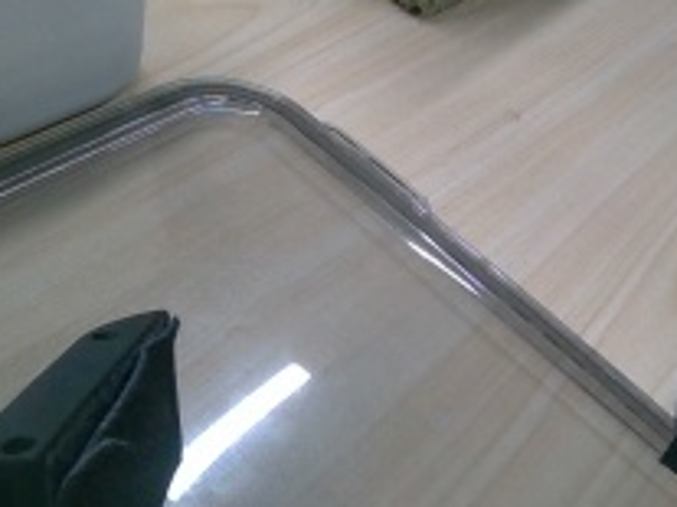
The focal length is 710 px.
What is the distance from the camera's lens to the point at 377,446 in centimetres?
15.4

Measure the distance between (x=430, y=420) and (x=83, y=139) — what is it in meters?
0.12

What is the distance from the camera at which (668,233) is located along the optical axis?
0.22m

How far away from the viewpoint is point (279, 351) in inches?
6.47

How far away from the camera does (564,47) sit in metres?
0.27

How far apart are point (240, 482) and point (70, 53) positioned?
11.1 cm

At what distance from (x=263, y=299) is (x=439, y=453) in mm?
55

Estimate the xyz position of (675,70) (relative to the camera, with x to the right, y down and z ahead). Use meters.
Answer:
(0.133, -0.072, 0.281)

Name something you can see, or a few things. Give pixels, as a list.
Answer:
- clear lid [452,266]

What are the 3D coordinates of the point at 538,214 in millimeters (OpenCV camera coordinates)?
(60, -12, 213)

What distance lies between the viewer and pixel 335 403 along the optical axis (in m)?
0.16

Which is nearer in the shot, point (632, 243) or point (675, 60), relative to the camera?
point (632, 243)

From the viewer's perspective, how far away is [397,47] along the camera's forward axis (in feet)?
0.82

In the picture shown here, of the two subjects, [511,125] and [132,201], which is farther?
[511,125]

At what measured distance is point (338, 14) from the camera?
255mm

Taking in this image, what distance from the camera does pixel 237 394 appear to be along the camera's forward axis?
155 millimetres

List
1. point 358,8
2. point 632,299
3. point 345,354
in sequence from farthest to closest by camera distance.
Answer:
point 358,8, point 632,299, point 345,354

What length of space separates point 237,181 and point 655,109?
16.3cm
